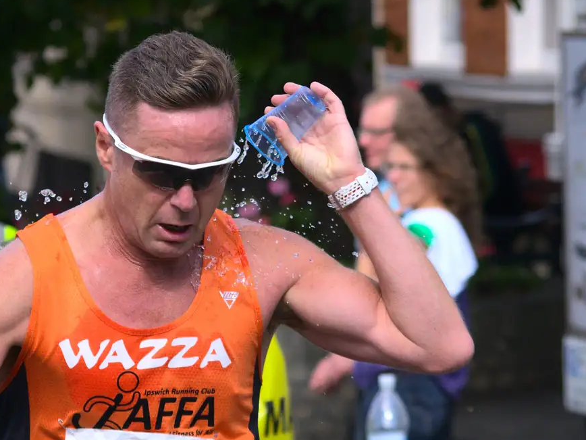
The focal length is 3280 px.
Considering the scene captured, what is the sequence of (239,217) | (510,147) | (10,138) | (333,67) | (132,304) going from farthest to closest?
(510,147) → (10,138) → (333,67) → (239,217) → (132,304)

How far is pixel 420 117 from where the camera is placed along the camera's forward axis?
40.0ft

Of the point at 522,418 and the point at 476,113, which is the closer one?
the point at 522,418

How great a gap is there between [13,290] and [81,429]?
0.30 m

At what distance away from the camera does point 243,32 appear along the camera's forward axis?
17.3 metres

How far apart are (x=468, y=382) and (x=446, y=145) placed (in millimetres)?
8958

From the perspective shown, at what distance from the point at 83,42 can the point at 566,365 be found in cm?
384

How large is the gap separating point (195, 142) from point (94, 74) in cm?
1271

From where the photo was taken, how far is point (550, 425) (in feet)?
66.0

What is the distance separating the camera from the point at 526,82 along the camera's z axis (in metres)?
39.9

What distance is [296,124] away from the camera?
6.27 metres

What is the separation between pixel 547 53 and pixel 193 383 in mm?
34986

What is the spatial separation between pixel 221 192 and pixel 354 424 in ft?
39.0

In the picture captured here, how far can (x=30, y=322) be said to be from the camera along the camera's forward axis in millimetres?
5667

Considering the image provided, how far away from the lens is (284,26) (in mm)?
17826

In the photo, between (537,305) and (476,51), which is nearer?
(537,305)

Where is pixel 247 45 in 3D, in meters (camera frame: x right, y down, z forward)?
(-0.24, -0.92, 17.28)

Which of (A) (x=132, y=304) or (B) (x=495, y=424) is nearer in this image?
(A) (x=132, y=304)

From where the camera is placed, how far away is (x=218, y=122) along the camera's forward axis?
5724 mm

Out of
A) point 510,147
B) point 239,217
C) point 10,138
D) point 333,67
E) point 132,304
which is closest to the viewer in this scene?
point 132,304

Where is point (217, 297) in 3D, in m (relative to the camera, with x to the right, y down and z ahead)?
(-0.14, 0.14, 5.92)

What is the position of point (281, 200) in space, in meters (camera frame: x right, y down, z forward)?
(-0.07, -0.11, 19.08)

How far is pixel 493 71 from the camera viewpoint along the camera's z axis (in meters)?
41.3
